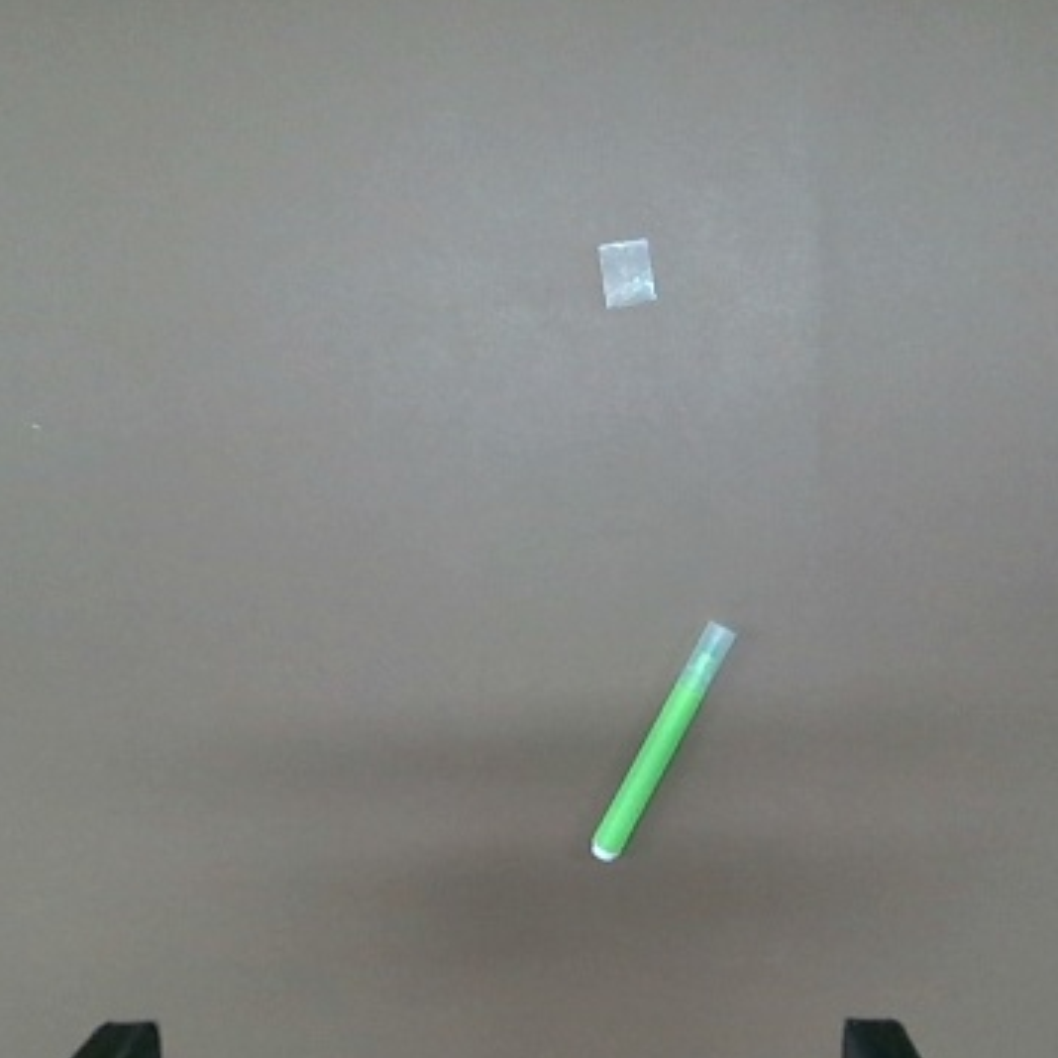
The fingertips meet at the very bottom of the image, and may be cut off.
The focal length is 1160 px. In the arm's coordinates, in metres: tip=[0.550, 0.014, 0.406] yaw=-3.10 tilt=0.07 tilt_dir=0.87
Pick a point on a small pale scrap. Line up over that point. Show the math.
Small pale scrap: at (628, 274)
Going straight down, the gripper lands at: (597, 619)
Error right in the image ≈ 0.018 m
Error up in the image ≈ 0.166 m
Image right, in the arm's axes = (cos(yaw), sin(yaw)) = (cos(-3.10), sin(-3.10)) = (-0.999, -0.042)
Image up, in the arm's axes = (-sin(yaw), cos(yaw)) = (0.042, -0.999)
Move = error right × image right + error up × image up = 0.018 × (-0.999, -0.042) + 0.166 × (0.042, -0.999) = (-0.011, -0.167) m
New position = tip + move = (0.550, 0.014) + (-0.011, -0.167) = (0.539, -0.153) m
Distance to move = √((-0.011)² + (-0.167)²) = 0.167 m
Lined up to begin with (within 0.02 m)? 0.167 ≥ 0.02, so no
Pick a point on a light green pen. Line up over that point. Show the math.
Light green pen: at (664, 741)
Going straight down, the gripper lands at: (597, 619)
Error right in the image ≈ 0.033 m
Error up in the image ≈ -0.058 m
Image right, in the arm's axes = (cos(yaw), sin(yaw)) = (cos(-3.10), sin(-3.10)) = (-0.999, -0.042)
Image up, in the arm's axes = (-sin(yaw), cos(yaw)) = (0.042, -0.999)
Move = error right × image right + error up × image up = 0.033 × (-0.999, -0.042) + (-0.058) × (0.042, -0.999) = (-0.035, 0.057) m
New position = tip + move = (0.550, 0.014) + (-0.035, 0.057) = (0.515, 0.071) m
Distance to move = √((-0.035)² + 0.057²) = 0.067 m
Lined up to begin with (within 0.02 m)? 0.067 ≥ 0.02, so no
